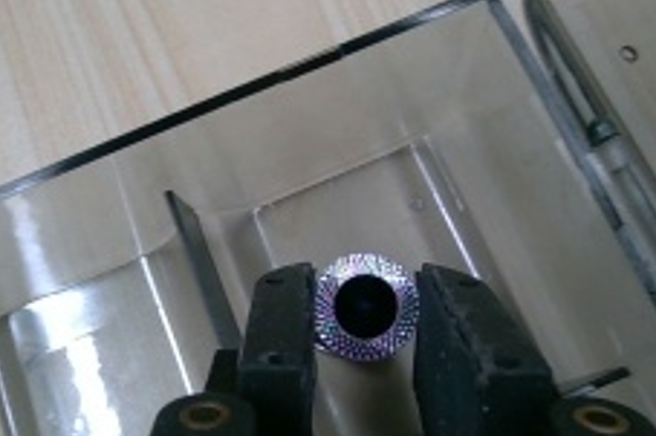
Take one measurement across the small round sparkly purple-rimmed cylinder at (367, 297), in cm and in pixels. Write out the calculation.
Real size ≈ 1.7 cm
Opposite edges: (367, 255), (367, 359)
Size in the image = 359 - 255 = 104 px
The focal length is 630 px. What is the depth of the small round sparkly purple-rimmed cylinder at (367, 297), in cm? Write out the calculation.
Distance = focal length · real size / size in the image = 630 · 1.7 / 104 = 10.3 cm
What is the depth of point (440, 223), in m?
0.134
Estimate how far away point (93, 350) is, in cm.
13.6
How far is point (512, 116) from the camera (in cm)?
13.8
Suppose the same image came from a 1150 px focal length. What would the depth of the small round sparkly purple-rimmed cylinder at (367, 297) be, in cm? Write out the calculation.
Distance = focal length · real size / size in the image = 1150 · 1.7 / 104 = 18.8 cm
